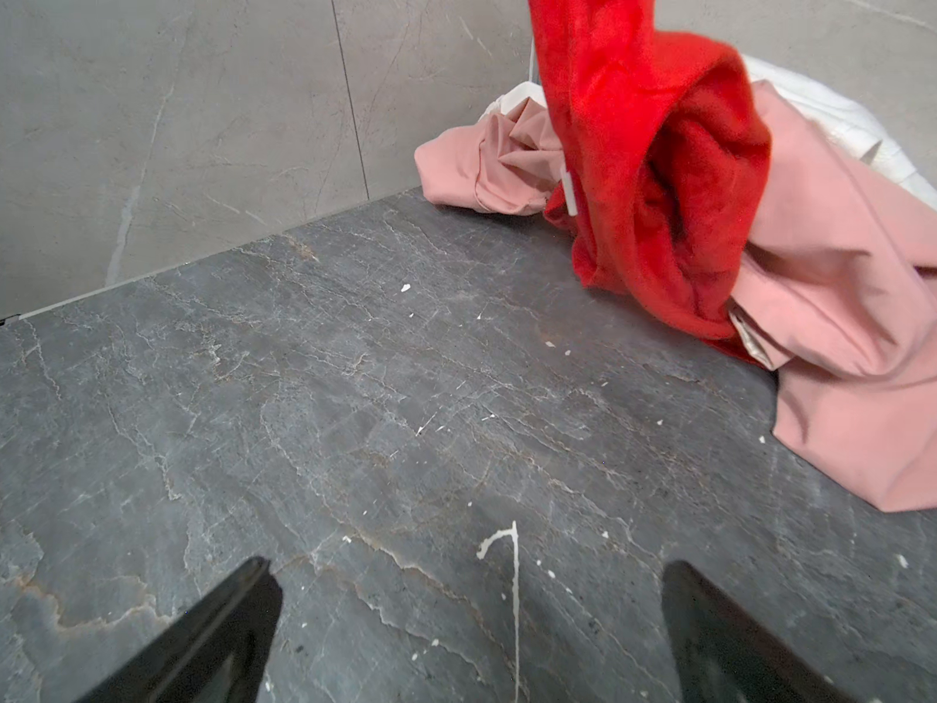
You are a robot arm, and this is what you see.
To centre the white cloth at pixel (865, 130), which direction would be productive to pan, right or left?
Right
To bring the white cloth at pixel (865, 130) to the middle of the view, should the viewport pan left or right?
Right
